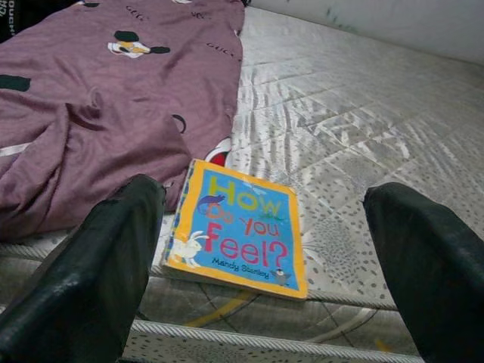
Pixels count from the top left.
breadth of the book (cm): 16.5
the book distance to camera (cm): 37.7
